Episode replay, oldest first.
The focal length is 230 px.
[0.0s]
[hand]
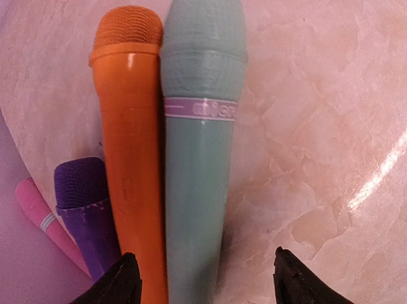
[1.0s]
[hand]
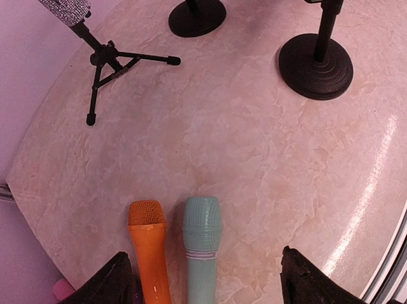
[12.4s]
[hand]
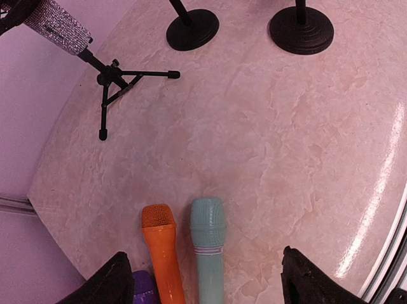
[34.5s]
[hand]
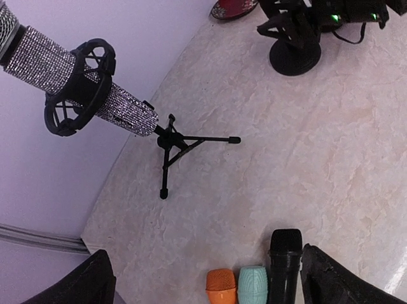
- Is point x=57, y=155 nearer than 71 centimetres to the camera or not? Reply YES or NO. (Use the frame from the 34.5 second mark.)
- YES
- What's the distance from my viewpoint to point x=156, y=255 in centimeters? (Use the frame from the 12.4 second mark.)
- Around 26.7 centimetres.
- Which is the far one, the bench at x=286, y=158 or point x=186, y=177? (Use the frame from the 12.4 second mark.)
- point x=186, y=177
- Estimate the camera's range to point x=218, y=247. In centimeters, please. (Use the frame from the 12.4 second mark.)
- 25.6 centimetres or so.
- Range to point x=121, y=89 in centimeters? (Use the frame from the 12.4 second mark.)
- It's about 43.0 centimetres away.
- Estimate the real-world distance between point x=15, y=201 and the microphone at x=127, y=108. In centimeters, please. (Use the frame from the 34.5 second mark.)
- Around 43.8 centimetres, point to point.
